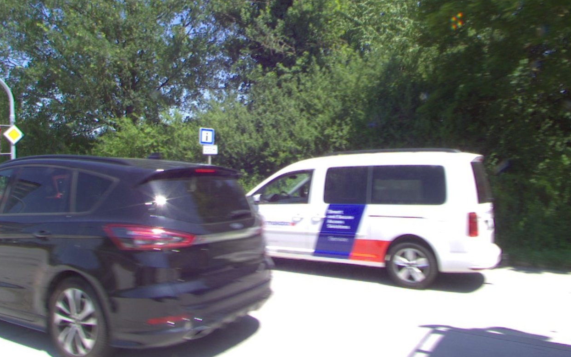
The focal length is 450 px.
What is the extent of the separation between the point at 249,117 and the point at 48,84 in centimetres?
1084

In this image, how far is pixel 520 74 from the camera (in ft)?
32.8

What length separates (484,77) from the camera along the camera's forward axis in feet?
34.2

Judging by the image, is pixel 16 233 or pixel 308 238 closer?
pixel 16 233

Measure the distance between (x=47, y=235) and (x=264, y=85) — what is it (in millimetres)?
13958

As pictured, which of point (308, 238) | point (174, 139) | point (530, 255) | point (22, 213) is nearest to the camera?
point (22, 213)

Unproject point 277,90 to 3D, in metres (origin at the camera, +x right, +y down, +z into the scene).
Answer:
(-0.29, -3.03, 16.03)

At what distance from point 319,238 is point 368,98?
8098 millimetres

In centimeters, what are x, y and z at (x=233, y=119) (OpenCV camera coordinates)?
(-185, -201, 1573)

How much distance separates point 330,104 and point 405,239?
29.9ft

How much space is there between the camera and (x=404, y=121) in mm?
13503

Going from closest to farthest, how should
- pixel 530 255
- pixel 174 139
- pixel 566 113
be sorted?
pixel 530 255
pixel 566 113
pixel 174 139

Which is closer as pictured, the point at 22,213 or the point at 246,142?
the point at 22,213

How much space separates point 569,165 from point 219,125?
10.2m

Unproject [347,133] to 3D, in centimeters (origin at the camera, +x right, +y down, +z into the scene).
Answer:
(190, -135, 1407)

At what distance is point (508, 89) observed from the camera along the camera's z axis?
9949 millimetres

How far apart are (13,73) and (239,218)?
63.4 feet

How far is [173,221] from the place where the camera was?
335cm

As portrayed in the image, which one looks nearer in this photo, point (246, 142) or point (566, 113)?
point (566, 113)

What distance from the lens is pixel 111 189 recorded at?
346 centimetres

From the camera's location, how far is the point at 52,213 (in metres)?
3.78

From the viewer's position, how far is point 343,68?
18051mm

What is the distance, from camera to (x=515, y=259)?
8.44 meters
